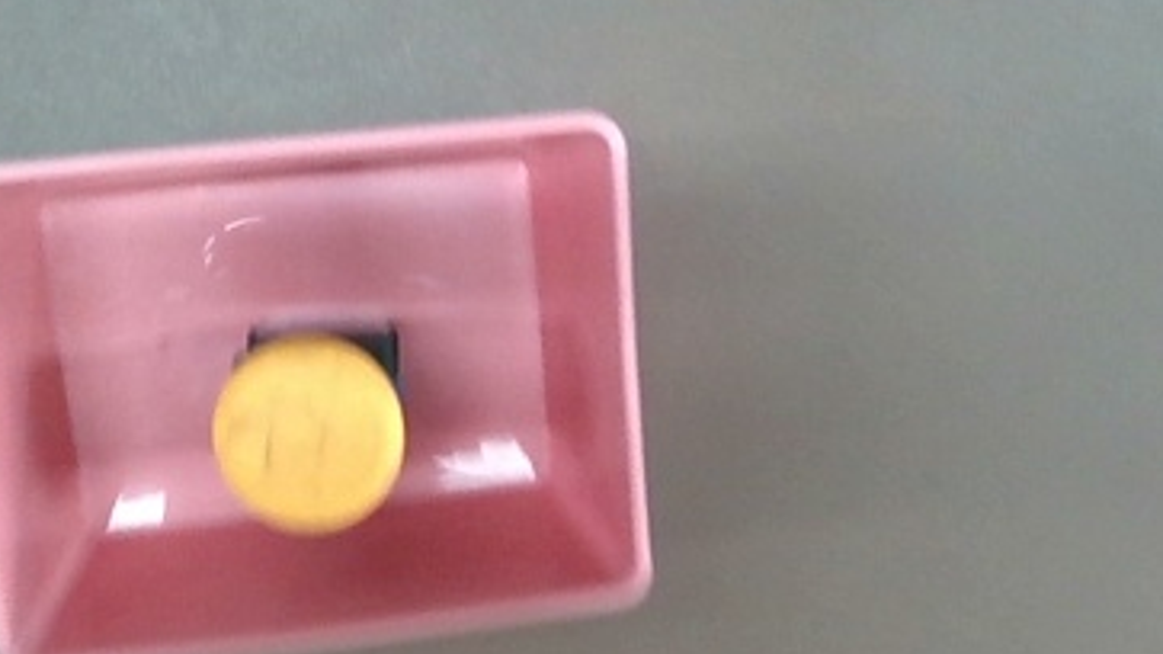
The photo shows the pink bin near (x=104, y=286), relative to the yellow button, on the left.
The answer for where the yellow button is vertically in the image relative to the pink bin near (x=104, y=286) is down.
